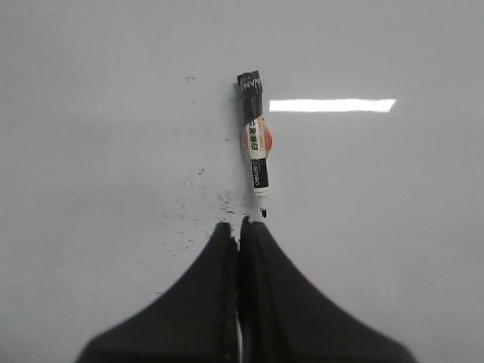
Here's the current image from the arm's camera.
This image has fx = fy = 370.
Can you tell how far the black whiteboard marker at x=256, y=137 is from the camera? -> 0.340 m
